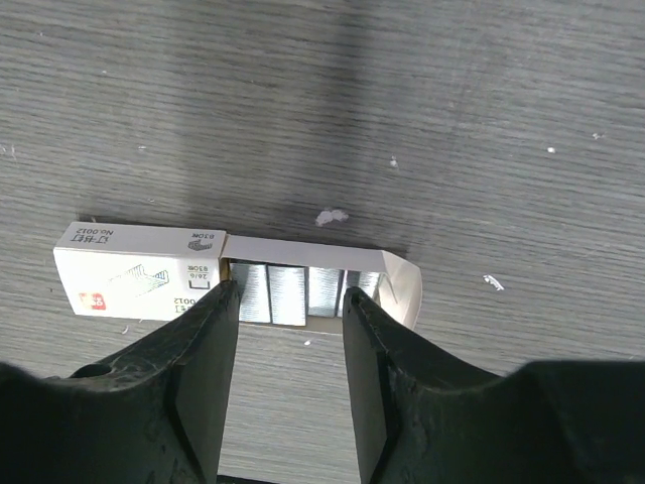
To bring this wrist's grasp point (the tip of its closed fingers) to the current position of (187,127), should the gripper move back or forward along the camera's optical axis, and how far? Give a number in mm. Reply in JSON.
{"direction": "back", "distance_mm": 21}

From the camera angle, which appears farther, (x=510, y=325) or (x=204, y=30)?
(x=510, y=325)

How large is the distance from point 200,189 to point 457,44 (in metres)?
0.09

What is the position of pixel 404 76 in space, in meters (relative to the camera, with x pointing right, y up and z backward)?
(0.022, 0.044, -0.118)

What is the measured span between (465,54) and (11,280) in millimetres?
181

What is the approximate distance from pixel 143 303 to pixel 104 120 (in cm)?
6.1

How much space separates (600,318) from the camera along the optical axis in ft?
0.55

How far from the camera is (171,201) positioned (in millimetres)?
143

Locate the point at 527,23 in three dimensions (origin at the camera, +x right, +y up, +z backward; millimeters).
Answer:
(51, 54, -110)

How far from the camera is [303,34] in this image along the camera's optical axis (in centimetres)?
11.2

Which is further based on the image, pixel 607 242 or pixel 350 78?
pixel 607 242

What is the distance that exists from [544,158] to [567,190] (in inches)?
0.56

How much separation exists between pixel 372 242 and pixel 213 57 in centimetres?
7.6

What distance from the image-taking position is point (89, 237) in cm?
14.1

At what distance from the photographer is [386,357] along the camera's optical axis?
3.31 inches

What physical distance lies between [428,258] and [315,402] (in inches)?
3.79

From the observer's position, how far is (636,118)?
12.4 centimetres

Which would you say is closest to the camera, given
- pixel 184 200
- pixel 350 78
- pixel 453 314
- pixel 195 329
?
pixel 195 329

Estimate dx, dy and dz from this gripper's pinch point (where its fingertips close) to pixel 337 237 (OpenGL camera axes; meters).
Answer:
(0.016, 0.019, -0.001)

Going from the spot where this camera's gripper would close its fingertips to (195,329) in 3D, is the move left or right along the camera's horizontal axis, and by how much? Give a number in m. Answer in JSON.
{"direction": "left", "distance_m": 0.017}

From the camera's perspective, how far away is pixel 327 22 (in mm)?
111

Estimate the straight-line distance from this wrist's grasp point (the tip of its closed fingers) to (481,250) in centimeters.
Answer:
6.7

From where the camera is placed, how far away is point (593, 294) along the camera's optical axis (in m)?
0.16

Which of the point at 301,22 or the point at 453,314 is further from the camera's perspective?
the point at 453,314

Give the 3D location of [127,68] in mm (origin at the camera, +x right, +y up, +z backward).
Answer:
(-54, 48, -118)

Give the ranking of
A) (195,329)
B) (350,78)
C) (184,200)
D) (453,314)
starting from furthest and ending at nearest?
1. (453,314)
2. (184,200)
3. (350,78)
4. (195,329)

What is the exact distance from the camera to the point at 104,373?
0.07m
